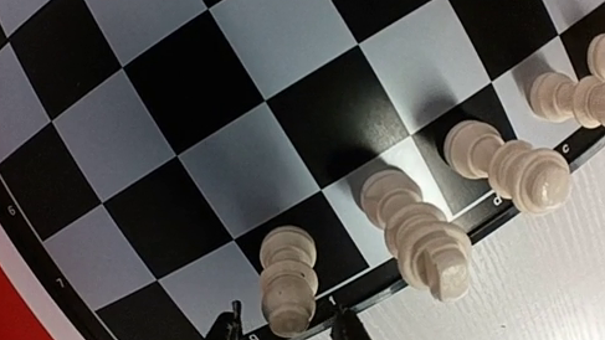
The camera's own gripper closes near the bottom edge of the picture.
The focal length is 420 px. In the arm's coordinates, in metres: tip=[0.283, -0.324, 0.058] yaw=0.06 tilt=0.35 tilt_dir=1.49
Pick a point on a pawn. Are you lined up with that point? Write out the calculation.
Pawn: at (290, 282)
Where the gripper would land: (286, 331)
Error right in the picture ≈ 0.001 m
Error up in the picture ≈ 0.012 m
Picture right, in the arm's axes = (cos(yaw), sin(yaw)) = (cos(0.06), sin(0.06)) = (0.998, 0.060)
Picture up, in the arm's axes = (-sin(yaw), cos(yaw)) = (-0.060, 0.998)
Move = error right × picture right + error up × picture up = 0.001 × (0.998, 0.060) + 0.012 × (-0.060, 0.998) = (0.000, 0.012) m
New position = tip + move = (0.283, -0.324) + (0.000, 0.012) = (0.283, -0.312) m
Length of the move = √(0.000² + 0.012²) = 0.012 m
Lined up (within 0.02 m)? 0.012 < 0.02, so yes
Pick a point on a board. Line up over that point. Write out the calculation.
Board: at (181, 27)
Where the gripper would land: (286, 331)
Error right in the picture ≈ -0.030 m
Error up in the picture ≈ 0.075 m
Picture right, in the arm's axes = (cos(yaw), sin(yaw)) = (cos(0.06), sin(0.06)) = (0.998, 0.060)
Picture up, in the arm's axes = (-sin(yaw), cos(yaw)) = (-0.060, 0.998)
Move = error right × picture right + error up × picture up = -0.030 × (0.998, 0.060) + 0.075 × (-0.060, 0.998) = (-0.034, 0.073) m
New position = tip + move = (0.283, -0.324) + (-0.034, 0.073) = (0.249, -0.251) m
Length of the move = √((-0.034)² + 0.073²) = 0.081 m
Already lined up (within 0.02 m)? 0.081 ≥ 0.02, so no
